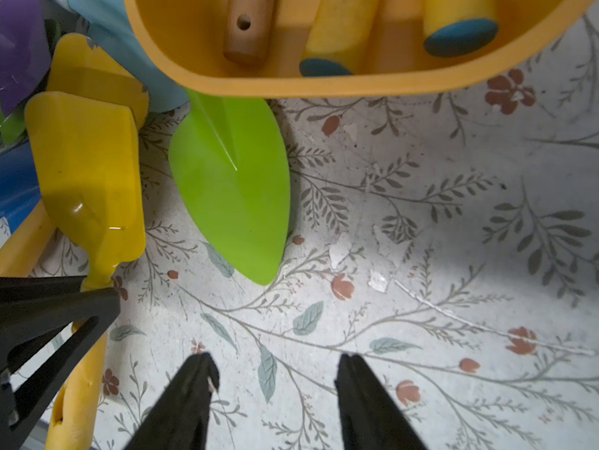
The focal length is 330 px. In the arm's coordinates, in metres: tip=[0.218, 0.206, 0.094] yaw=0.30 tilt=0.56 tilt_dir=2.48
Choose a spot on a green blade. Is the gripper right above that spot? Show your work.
Green blade: pixel (228, 161)
Spot straight below the gripper: (333, 284)
Gap right in the image ≈ -0.060 m
Gap up in the image ≈ 0.063 m
Image right, in the arm's axes = (cos(yaw), sin(yaw)) = (cos(0.30), sin(0.30)) = (0.955, 0.296)
Image up, in the arm's axes = (-sin(yaw), cos(yaw)) = (-0.296, 0.955)
Move = gap right × image right + gap up × image up = -0.060 × (0.955, 0.296) + 0.063 × (-0.296, 0.955) = (-0.076, 0.042) m
New position = tip + move = (0.218, 0.206) + (-0.076, 0.042) = (0.142, 0.248) m
Length of the move = √((-0.076)² + 0.042²) = 0.087 m
Lined up (within 0.02 m)? 0.087 ≥ 0.02, so no
